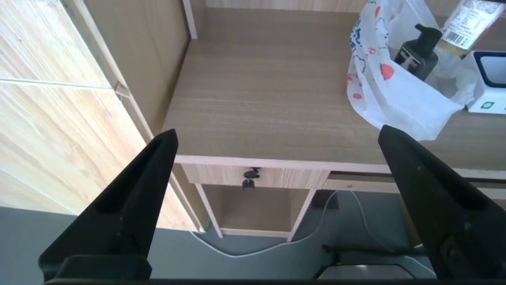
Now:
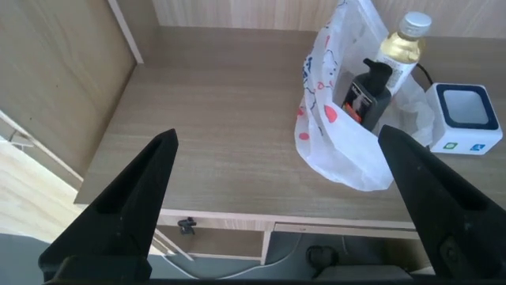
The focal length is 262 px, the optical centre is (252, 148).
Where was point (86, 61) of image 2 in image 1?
[160, 29]
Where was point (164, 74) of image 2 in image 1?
[217, 47]
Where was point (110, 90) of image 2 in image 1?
[173, 60]
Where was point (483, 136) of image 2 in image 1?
out of view
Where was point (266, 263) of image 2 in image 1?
[293, 239]
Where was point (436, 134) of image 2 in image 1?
[477, 92]
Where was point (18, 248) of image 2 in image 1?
[54, 227]
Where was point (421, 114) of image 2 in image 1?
[460, 78]
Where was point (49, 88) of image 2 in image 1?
[139, 48]
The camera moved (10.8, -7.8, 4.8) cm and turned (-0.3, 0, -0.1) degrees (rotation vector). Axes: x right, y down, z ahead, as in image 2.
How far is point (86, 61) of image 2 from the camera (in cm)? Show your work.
Match in image 1: (160, 29)
Lens distortion: small
Without the rotation = (160, 29) rotated by (0.3, 0, 0.1) degrees = (160, 27)
Disparity in x = 160 - 86 = 74 px
Pixels from centre = 160 - 252 = -92 px
Depth = (focal length · move right - pixels from centre · move ahead) / disparity = (262 · 10.8 - (-92) · 4.8) / 74 = (2829.6 - (-441.6)) / 74 = 3271.2 / 74 = 44.2 cm
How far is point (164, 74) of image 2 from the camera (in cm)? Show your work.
Match in image 1: (217, 47)
Lens distortion: small
Without the rotation = (217, 47) rotated by (0.3, 0, 0.1) degrees = (217, 45)
Disparity in x = 217 - 164 = 53 px
Pixels from centre = 217 - 252 = -35 px
Depth = (focal length · move right - pixels from centre · move ahead) / disparity = (262 · 10.8 - (-35) · 4.8) / 53 = (2829.6 - (-168)) / 53 = 2997.6 / 53 = 56.6 cm
